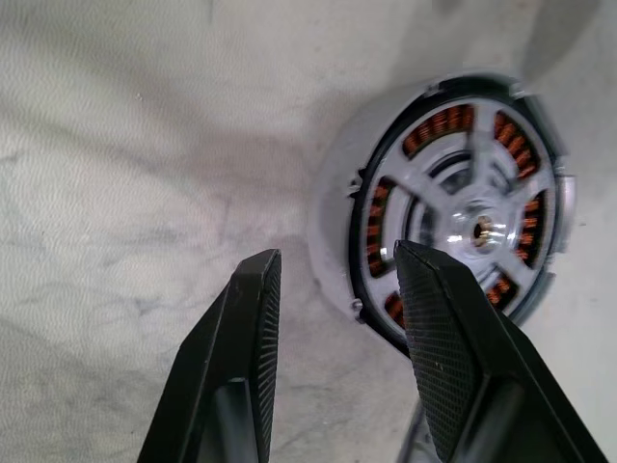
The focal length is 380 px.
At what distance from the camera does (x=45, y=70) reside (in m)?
0.092

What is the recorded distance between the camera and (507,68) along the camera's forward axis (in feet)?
0.477

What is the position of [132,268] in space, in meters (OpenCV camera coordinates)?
(-0.050, 0.011, 0.111)

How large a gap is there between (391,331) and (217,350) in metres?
0.084

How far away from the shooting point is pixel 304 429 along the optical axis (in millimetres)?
143

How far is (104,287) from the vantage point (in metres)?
0.108

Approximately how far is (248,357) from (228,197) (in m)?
0.065

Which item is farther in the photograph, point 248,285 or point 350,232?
point 350,232

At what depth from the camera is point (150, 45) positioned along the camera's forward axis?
10.0 centimetres

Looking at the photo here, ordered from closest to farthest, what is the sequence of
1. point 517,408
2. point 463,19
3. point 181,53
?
point 517,408 < point 181,53 < point 463,19

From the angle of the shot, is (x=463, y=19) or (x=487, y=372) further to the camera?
(x=463, y=19)

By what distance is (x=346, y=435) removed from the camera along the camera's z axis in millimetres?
152

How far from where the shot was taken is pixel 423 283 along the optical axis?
80 mm

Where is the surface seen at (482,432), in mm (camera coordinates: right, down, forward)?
(29, 33, 61)

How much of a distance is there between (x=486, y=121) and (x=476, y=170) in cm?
1.7

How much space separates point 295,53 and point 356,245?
0.205 feet

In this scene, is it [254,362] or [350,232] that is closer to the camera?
[254,362]

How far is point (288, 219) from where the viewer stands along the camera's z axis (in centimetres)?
12.4

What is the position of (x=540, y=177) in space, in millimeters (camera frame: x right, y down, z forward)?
(85, -19, 136)

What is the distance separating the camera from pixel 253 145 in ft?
0.383

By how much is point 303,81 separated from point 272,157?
0.084 ft

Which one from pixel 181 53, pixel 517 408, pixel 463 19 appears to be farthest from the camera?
pixel 463 19

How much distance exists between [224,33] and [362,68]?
0.045m
